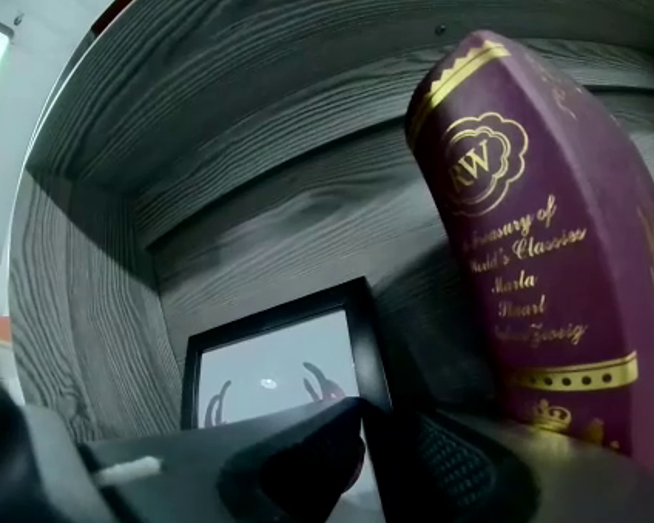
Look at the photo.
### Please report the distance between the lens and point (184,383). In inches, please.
5.7 inches

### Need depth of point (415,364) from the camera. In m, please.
0.128 meters

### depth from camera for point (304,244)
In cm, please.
16.5 centimeters

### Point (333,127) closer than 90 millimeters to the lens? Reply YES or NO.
NO

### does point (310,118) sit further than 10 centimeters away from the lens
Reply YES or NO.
YES

